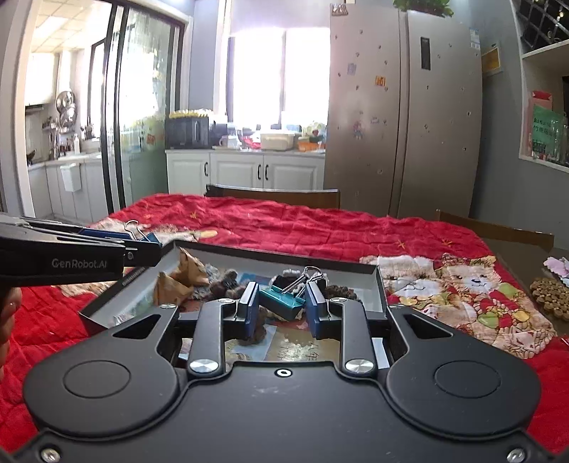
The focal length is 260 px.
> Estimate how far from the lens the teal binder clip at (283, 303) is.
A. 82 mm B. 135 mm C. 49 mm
B.
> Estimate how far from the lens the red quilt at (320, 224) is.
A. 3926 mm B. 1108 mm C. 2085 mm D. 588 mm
D.
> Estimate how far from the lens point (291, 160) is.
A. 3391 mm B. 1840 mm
B.
